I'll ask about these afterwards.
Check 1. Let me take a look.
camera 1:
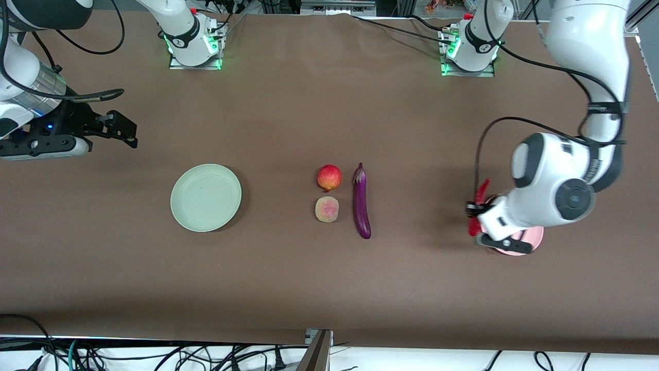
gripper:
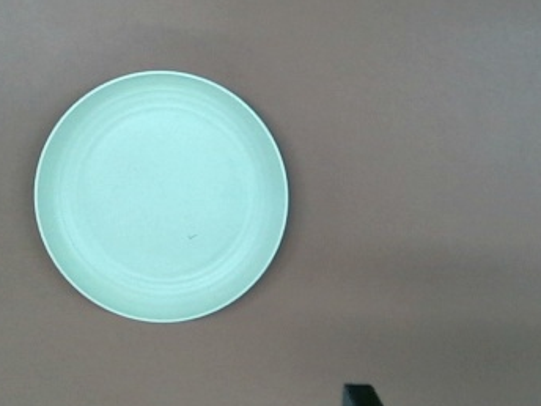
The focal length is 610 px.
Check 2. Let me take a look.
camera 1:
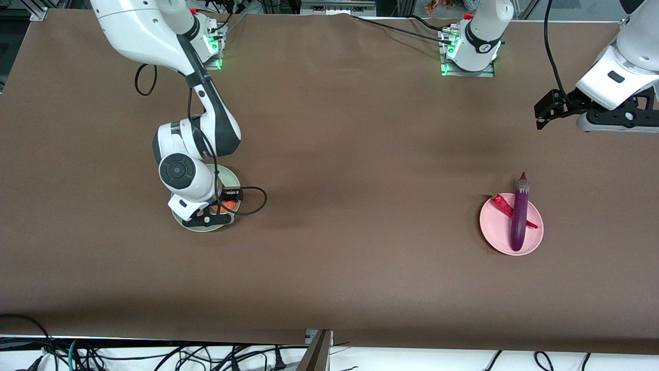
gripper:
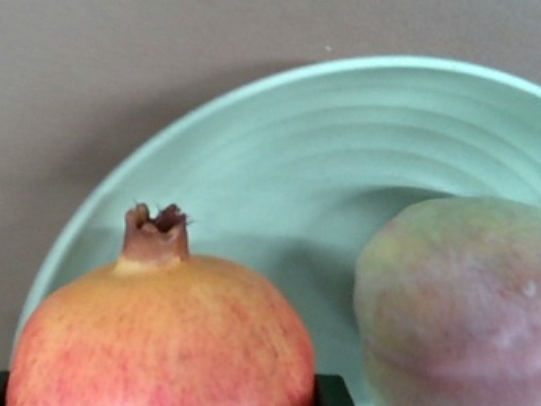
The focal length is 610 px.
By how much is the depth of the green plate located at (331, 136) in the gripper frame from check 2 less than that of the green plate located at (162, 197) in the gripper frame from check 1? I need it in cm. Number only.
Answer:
35.7
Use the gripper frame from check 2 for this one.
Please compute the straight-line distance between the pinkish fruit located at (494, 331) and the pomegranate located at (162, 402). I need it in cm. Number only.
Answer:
8.8
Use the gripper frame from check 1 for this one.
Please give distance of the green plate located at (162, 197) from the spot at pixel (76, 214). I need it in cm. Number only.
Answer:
8.1
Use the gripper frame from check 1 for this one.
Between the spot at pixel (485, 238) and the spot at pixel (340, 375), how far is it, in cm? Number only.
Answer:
18.6
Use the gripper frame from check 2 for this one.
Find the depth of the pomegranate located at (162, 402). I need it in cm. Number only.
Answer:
11.5
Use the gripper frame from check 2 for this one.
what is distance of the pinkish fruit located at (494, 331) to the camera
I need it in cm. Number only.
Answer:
15.9
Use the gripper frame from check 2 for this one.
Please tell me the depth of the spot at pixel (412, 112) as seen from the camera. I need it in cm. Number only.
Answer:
19.5
